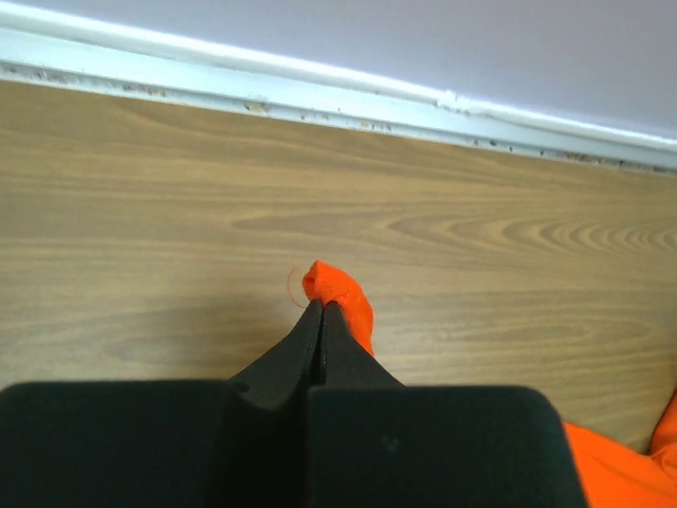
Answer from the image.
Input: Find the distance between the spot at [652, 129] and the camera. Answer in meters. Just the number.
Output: 0.384
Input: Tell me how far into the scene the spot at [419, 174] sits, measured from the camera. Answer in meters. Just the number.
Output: 0.290
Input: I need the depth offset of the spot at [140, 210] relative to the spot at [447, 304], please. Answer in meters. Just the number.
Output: -0.053
